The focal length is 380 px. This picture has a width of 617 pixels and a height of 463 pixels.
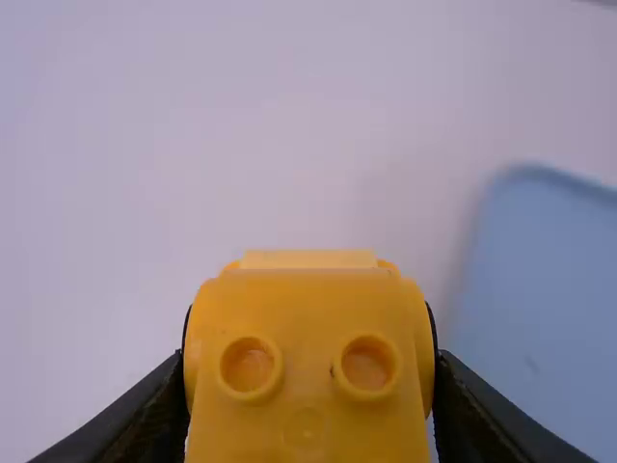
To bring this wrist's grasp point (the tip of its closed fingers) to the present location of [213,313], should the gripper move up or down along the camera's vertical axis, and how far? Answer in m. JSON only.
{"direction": "up", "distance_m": 0.019}

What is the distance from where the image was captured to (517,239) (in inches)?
8.58

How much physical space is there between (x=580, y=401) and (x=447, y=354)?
15.3 centimetres

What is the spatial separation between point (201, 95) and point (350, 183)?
11.5 centimetres

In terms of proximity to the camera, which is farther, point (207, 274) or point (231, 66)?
point (231, 66)

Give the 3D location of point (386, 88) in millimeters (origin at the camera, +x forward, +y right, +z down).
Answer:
(256, 52, -100)

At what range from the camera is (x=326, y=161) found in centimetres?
23.4

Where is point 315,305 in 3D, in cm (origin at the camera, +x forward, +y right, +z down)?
(7.5, 0.1, 1.4)

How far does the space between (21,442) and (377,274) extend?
19.7 centimetres

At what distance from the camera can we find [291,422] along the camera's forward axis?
0.215ft

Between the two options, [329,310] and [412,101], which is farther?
[412,101]

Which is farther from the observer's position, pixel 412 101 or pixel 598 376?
pixel 412 101

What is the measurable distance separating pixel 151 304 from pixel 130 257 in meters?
0.03

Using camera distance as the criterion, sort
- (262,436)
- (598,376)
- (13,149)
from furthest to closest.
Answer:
(13,149) > (598,376) > (262,436)

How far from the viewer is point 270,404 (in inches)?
2.62

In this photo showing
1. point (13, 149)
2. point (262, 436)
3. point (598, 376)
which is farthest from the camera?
point (13, 149)

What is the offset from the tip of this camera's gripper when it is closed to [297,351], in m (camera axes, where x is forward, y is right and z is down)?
(-0.024, -0.003, -0.013)

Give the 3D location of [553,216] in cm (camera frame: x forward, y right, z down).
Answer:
(22.3, 14.5, -1.2)

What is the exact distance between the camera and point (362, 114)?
0.813ft

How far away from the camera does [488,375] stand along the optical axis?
191mm

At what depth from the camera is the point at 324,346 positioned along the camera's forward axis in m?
0.07

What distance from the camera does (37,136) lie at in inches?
9.16

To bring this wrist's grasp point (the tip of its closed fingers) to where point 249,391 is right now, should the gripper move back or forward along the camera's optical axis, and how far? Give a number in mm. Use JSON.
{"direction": "back", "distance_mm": 27}

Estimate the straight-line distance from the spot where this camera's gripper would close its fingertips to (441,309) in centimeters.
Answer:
12.9

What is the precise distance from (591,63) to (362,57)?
0.553 ft

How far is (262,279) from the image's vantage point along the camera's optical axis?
79mm

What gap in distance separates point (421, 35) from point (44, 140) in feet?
0.87
